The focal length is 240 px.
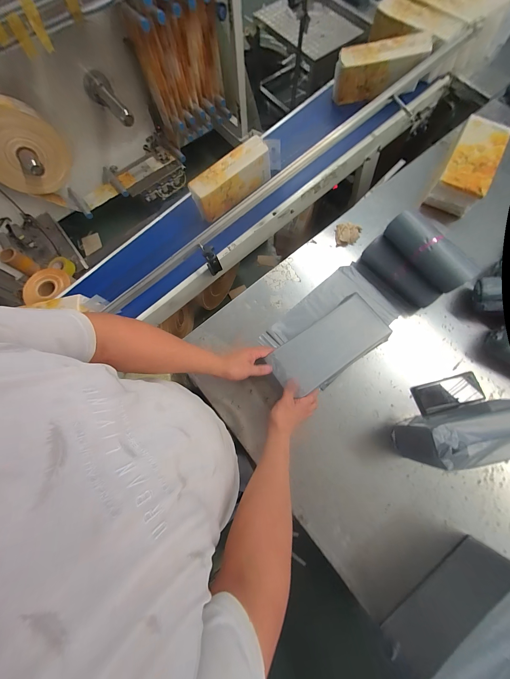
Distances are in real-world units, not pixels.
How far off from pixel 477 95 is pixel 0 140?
2.218m

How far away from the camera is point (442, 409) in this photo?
619 mm

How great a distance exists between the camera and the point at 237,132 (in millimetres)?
1792

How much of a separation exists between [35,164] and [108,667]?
184.5 cm

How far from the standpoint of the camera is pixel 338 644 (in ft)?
3.550

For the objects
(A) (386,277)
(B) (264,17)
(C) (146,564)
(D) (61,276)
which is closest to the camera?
(C) (146,564)

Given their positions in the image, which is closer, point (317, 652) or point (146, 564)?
point (146, 564)

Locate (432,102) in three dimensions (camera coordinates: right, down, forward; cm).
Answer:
(76.4, -102.2, 103.9)

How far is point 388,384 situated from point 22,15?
1.879 metres

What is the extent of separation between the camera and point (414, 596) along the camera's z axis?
0.525m

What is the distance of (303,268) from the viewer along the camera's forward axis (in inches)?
29.88

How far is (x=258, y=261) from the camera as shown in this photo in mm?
1745

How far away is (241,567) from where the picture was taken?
329 mm

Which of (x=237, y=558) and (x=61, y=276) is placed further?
(x=61, y=276)

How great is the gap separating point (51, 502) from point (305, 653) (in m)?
1.635

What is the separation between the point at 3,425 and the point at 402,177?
1.153 meters

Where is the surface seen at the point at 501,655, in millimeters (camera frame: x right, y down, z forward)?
(400, 513, 392)

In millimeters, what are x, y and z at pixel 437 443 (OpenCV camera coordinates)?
(359, 204, 474)

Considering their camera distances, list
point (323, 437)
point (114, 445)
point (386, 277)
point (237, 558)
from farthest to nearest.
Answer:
point (386, 277), point (323, 437), point (237, 558), point (114, 445)

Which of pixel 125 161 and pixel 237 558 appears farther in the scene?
pixel 125 161

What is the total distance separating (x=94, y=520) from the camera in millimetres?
171

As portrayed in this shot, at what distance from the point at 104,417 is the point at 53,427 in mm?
45

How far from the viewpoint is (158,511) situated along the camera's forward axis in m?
0.211
